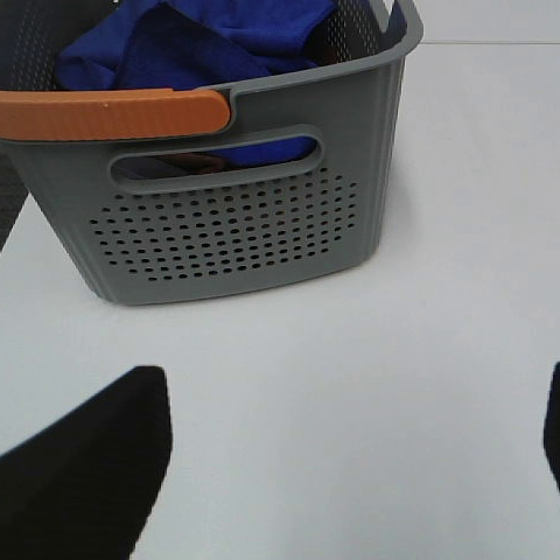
The camera is separated from the royal-blue fuzzy cloth towel at (210, 40) by 0.443 m.
The camera is separated from the orange ribbed handle at (105, 114) by 0.290 m.
Relative to the gripper, the orange ribbed handle at (105, 114) is on the left.
Laterally, the royal-blue fuzzy cloth towel at (210, 40) lies away from the gripper tips by 0.108 m left.
